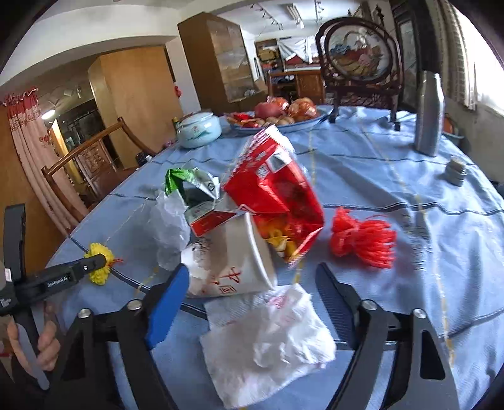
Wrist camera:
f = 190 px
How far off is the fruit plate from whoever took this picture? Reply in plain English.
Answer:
The camera is 47.3 centimeters from the fruit plate.
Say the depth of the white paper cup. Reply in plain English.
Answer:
Looks like 14.6 centimeters.
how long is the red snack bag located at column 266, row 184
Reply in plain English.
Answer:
Probably 10.3 centimeters.
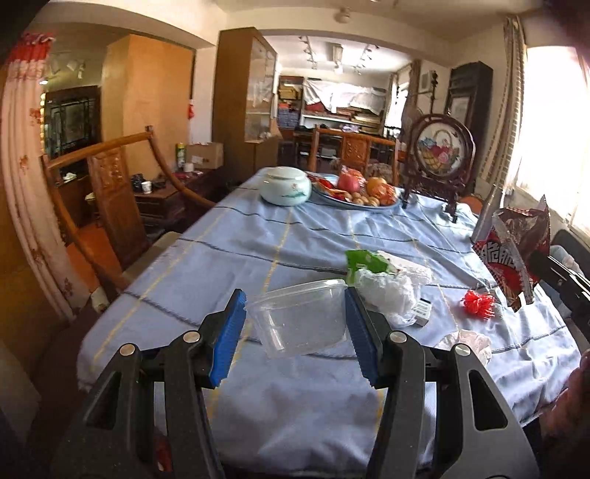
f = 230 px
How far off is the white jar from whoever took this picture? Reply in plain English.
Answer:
The camera is 56.0 centimeters from the white jar.
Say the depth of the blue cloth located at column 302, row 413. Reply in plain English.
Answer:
Looks like 16.2 centimeters.
